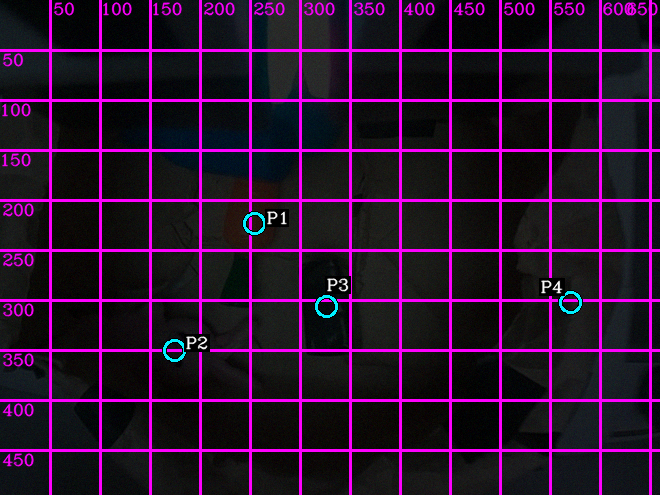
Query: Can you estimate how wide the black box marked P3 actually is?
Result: 2.6 cm.
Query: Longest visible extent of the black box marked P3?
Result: 5.4 cm.
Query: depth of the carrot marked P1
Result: 22.3 cm.
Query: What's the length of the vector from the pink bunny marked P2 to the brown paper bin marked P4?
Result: 19.4 cm.
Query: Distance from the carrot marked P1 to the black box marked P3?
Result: 6.4 cm.
